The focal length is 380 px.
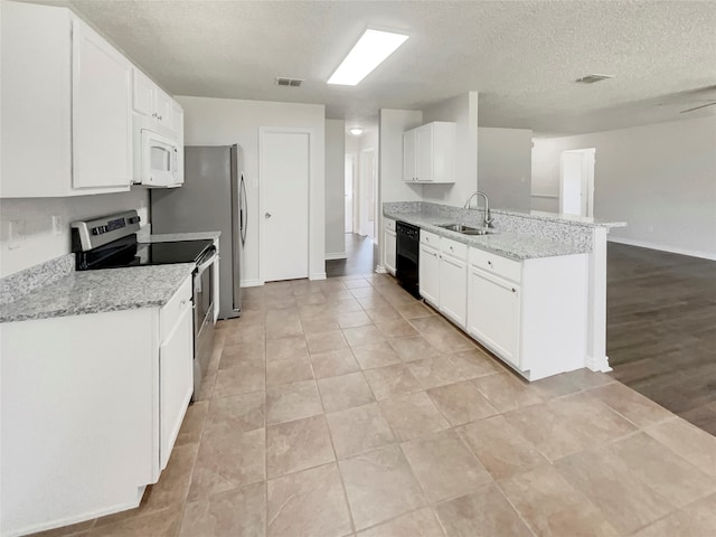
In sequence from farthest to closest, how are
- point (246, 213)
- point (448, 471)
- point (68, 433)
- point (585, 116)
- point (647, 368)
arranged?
point (585, 116) → point (246, 213) → point (647, 368) → point (448, 471) → point (68, 433)

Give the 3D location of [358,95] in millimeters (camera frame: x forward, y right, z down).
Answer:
(4605, 7, -2119)

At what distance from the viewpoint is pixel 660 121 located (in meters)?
6.98

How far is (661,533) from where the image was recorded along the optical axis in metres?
1.49

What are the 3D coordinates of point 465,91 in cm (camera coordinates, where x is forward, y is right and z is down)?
(443, 127, -209)

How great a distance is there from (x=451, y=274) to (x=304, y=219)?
2459 millimetres

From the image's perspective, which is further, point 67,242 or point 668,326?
point 668,326

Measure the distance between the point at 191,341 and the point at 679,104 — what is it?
279 inches

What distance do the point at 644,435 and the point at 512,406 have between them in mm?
677

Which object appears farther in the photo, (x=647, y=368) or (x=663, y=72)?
(x=663, y=72)

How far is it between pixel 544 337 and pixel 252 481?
6.85 feet

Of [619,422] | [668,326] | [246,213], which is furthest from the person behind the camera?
[246,213]

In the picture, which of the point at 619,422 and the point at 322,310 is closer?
the point at 619,422

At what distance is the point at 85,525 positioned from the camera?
5.09ft

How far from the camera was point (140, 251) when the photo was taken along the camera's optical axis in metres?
2.79

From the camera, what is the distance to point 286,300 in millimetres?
4488

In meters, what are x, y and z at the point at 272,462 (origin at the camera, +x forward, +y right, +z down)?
(1.91, -0.43, 0.98)

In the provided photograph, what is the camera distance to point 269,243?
17.0 ft

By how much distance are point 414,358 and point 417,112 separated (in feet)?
13.3

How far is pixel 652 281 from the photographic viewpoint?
17.0ft

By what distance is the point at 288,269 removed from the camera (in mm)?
5348

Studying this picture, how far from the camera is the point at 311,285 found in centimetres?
511

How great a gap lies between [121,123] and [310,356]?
2038 millimetres
